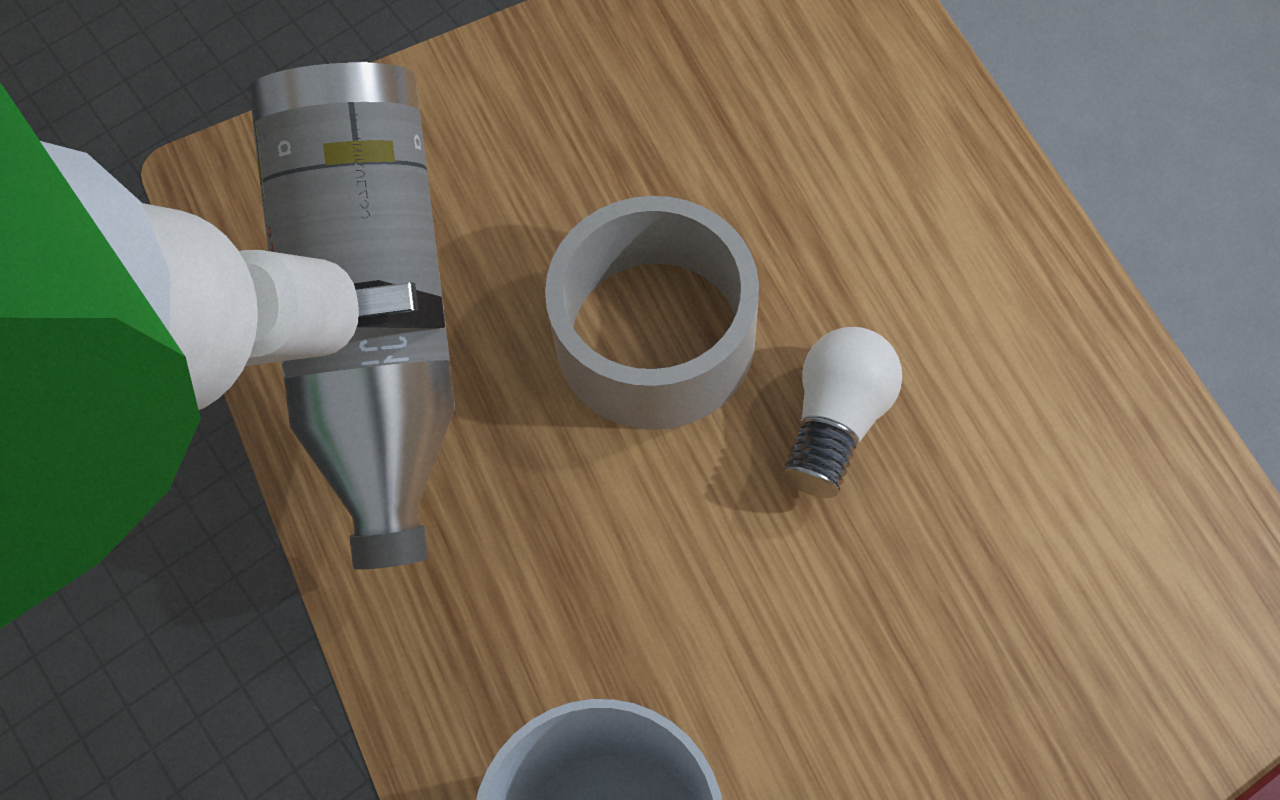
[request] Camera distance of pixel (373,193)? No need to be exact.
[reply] 56 cm.
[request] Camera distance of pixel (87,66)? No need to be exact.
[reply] 75 cm.
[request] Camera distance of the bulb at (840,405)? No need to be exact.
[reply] 62 cm.
